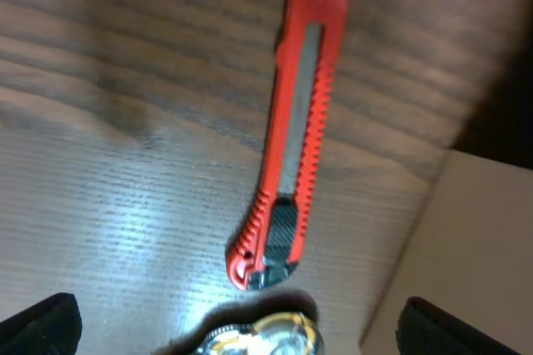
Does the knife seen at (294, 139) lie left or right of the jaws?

right

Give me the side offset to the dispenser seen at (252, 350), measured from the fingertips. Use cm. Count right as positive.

+1.0

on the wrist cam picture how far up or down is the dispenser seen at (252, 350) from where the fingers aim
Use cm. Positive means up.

-9.0

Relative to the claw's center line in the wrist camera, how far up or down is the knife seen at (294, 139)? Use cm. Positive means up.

+2.4

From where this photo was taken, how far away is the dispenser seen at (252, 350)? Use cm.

19.0

